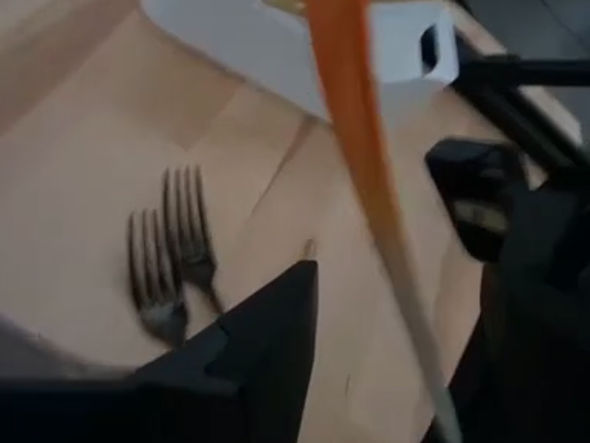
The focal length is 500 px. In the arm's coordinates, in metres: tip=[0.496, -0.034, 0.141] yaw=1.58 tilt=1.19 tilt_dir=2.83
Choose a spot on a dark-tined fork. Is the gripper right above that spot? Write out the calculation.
Dark-tined fork: pixel (154, 279)
Going straight down, the gripper lands at: (168, 439)
Offset right in the picture ≈ -0.025 m
Offset up in the picture ≈ 0.059 m
Picture right, in the arm's axes = (cos(yaw), sin(yaw)) = (cos(1.58), sin(1.58)) = (-0.009, 1.000)
Picture up, in the arm's axes = (-sin(yaw), cos(yaw)) = (-1.000, -0.009)
Move = offset right · picture right + offset up · picture up = -0.025 · (-0.009, 1.000) + 0.059 · (-1.000, -0.009) = (-0.059, -0.026) m
Goal = tip + move = (0.496, -0.034) + (-0.059, -0.026) = (0.437, -0.060) m
Distance to move = √((-0.059)² + (-0.026)²) = 0.064 m
Lined up (within 0.02 m)? 0.064 ≥ 0.02, so no
